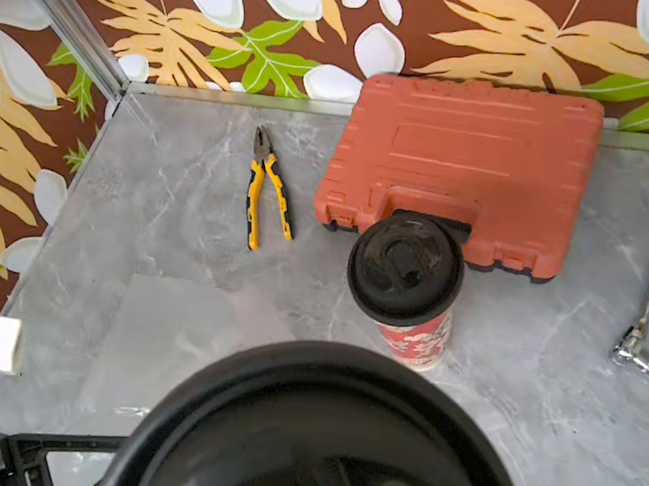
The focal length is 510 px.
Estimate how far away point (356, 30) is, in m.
0.62
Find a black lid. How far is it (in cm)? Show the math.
Pixel: (406, 262)
Edge pixels: (373, 226), (437, 315)
Apparent span = sqrt((437 - 373)**2 + (315 - 226)**2) = 110 px
True span ~ 8.2 cm
Distance = focal length * true span / apparent span = 510 * 8.2 / 110 = 38.0 cm
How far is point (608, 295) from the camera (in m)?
0.51
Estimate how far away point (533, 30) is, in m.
0.53
